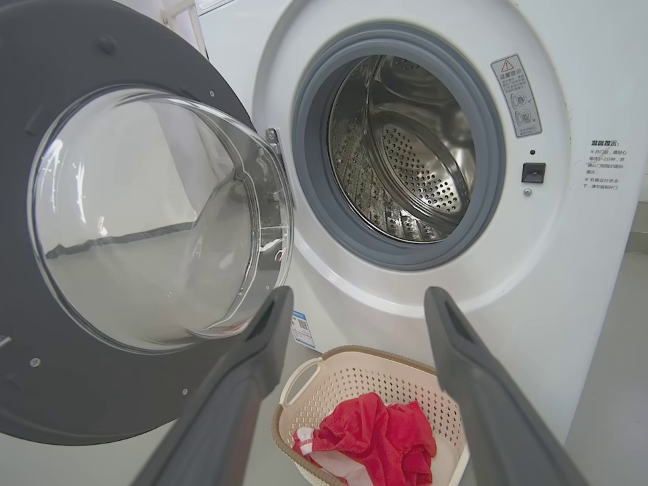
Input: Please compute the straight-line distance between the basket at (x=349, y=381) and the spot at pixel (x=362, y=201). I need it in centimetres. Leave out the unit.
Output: 33.9
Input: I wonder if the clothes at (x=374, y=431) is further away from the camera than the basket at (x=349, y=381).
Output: No
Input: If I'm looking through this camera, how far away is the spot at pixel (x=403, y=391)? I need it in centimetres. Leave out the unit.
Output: 57.6
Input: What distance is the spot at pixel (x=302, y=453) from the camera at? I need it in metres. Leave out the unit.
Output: 0.460
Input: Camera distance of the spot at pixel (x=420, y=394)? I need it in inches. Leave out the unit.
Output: 21.7
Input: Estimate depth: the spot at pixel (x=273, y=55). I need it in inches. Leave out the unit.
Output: 18.9
